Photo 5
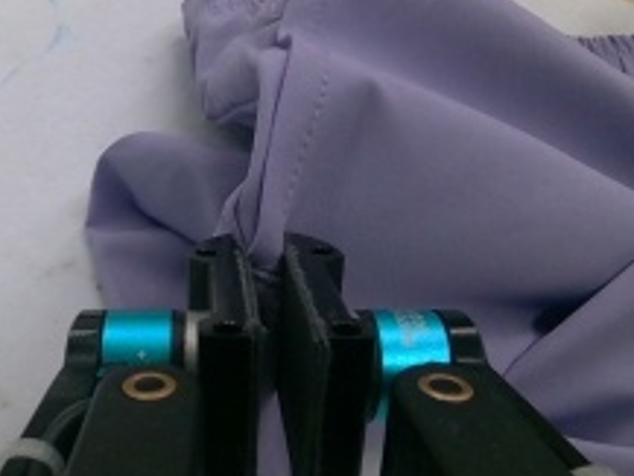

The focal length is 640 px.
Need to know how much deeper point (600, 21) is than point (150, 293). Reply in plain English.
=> 176 mm, approximately.
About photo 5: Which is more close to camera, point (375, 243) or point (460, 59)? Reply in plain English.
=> Point (375, 243), it seems.
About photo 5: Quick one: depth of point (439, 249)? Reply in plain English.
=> It's 133 mm away.
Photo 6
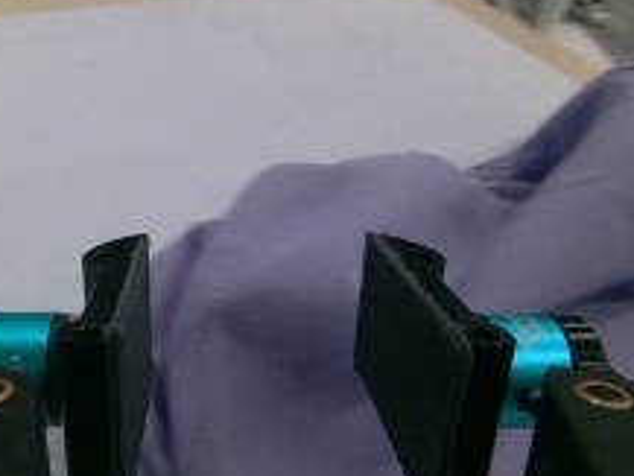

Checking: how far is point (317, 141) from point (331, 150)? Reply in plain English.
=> Straight line: 8 mm.
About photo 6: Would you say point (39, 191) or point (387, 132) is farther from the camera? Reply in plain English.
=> Point (387, 132) lies farther out.
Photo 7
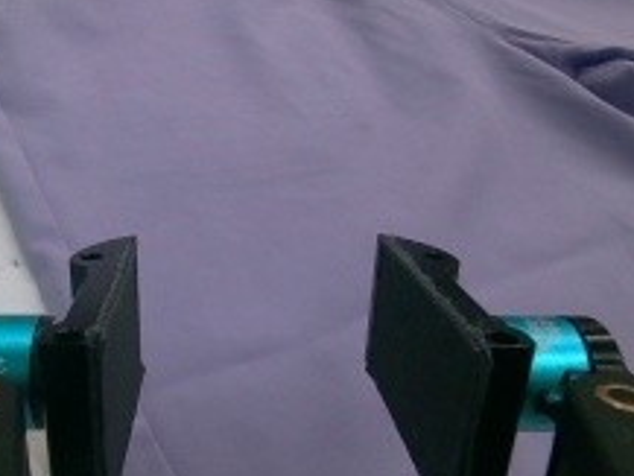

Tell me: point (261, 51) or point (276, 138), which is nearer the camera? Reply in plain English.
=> Should be point (276, 138).
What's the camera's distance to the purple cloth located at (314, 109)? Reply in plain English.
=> I'd say 233 mm.
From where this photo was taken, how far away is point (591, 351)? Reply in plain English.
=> Looks like 87 mm.
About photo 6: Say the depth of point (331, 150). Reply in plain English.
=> 294 mm from the camera.
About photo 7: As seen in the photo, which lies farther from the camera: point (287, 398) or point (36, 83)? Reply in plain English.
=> Point (36, 83).
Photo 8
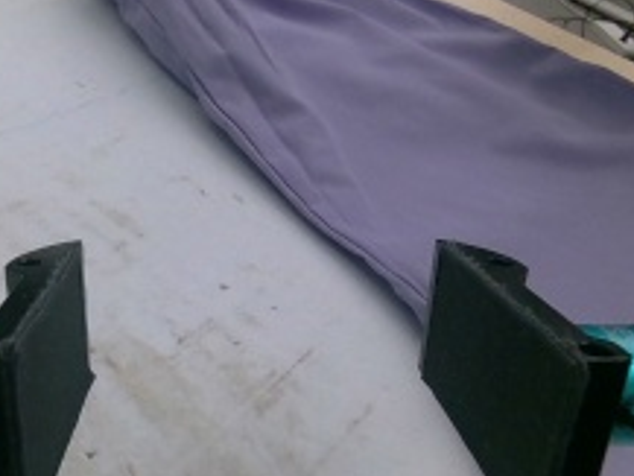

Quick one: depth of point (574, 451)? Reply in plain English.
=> Estimated at 80 mm.
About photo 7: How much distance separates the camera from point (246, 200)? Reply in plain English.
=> Depth: 191 mm.
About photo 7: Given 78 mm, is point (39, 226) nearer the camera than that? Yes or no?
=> no
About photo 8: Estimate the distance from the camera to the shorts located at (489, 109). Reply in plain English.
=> Roughly 322 mm from the viewpoint.
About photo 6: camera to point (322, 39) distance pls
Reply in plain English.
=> It's about 382 mm away.
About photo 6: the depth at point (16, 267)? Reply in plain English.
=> I'd say 184 mm.
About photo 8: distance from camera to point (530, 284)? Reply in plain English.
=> Looks like 243 mm.
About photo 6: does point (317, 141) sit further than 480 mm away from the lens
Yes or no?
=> no
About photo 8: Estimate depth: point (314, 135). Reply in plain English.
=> Maybe 260 mm.
